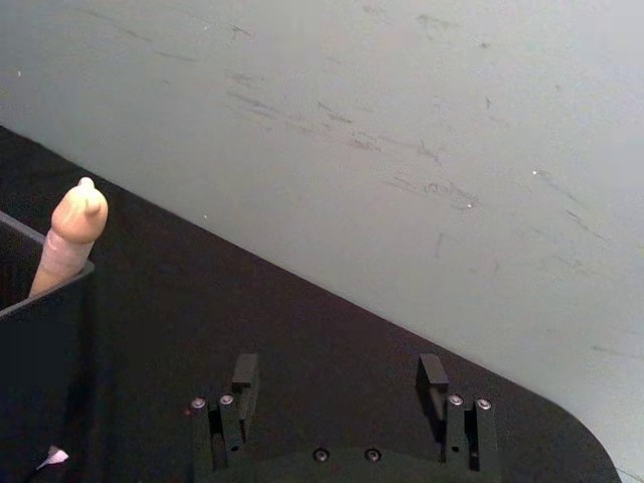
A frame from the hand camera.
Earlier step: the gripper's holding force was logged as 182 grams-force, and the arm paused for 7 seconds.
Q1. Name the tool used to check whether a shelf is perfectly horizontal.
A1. A spirit level

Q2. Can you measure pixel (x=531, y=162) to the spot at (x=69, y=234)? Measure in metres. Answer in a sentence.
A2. The 3D distance between pixel (x=531, y=162) and the spot at (x=69, y=234) comes to 0.358 m.

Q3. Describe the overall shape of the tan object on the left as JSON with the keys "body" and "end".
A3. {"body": "cylindrical", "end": "rounded with a small nub"}

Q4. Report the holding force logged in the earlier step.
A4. The logged holding force was 182 grams-force.

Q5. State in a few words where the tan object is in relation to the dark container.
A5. Partly inside, sticking out the top

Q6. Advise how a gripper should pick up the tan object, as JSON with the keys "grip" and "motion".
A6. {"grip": "close gently around the exposed part without tearing the thin covering", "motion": "pull it out slowly along its length, clear of the container edge"}

